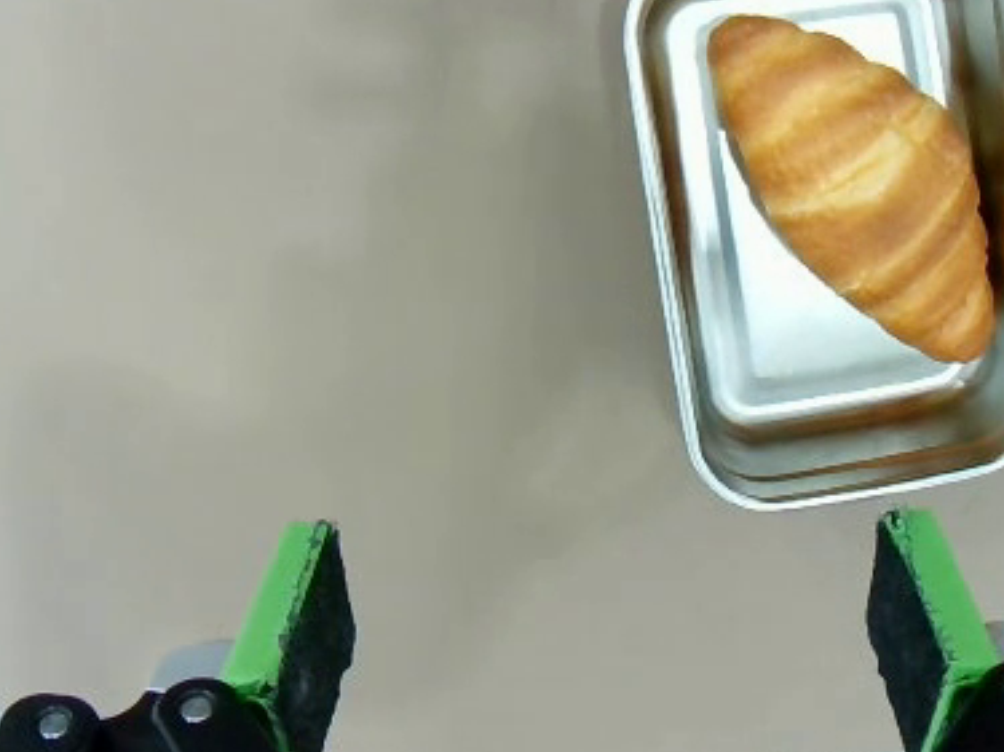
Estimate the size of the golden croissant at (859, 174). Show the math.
Actual size: about 12.7 cm
Endpoints: (709, 43), (989, 288)
Apparent size = sqrt((989 - 709)^2 + (288 - 43)^2) = 372 px
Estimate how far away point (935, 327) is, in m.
0.318
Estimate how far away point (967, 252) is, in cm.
30.7
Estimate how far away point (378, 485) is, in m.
0.380
